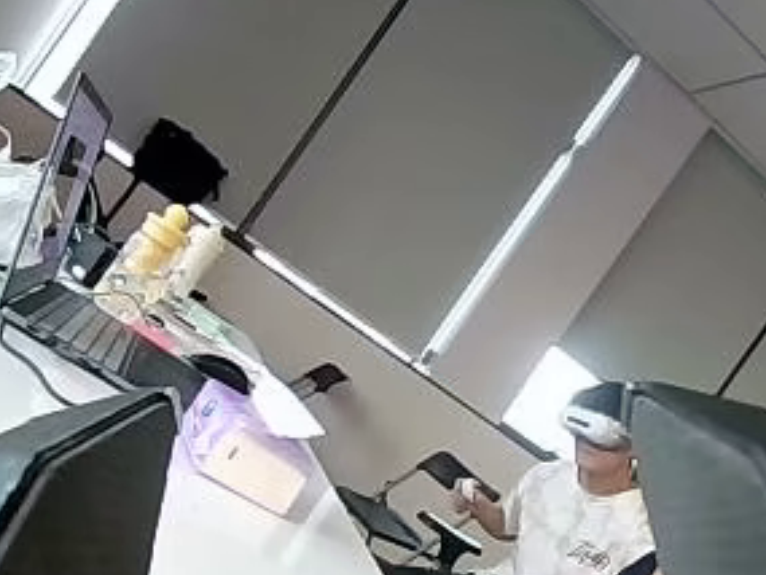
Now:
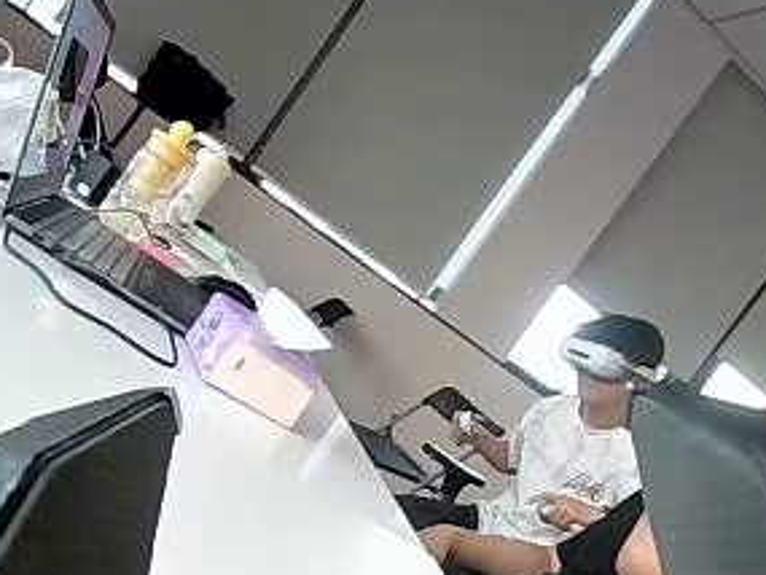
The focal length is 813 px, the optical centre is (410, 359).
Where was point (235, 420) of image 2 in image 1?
[227, 510]
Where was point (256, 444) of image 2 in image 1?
[248, 533]
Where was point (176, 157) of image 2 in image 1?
[171, 239]
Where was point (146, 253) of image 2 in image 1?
[140, 335]
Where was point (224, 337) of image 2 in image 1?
[217, 426]
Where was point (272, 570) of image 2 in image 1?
out of view
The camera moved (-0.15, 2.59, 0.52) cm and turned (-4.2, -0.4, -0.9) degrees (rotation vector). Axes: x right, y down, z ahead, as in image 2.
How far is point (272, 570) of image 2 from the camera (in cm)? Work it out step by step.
Match in image 1: out of view, so can't triangulate
Estimated depth: about 46.8 cm
